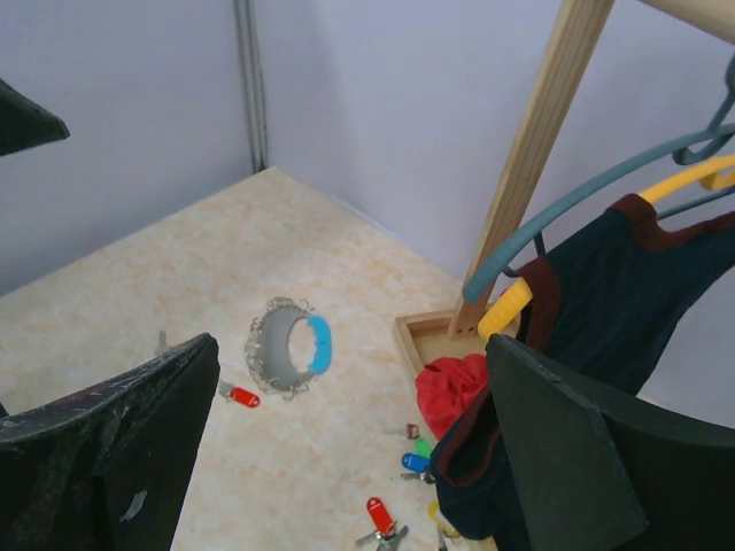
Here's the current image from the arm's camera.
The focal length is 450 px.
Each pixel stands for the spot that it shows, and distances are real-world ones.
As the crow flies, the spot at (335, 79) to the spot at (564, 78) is 499 mm.
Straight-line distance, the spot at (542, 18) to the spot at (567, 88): 167 mm.
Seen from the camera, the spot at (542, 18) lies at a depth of 573 mm.
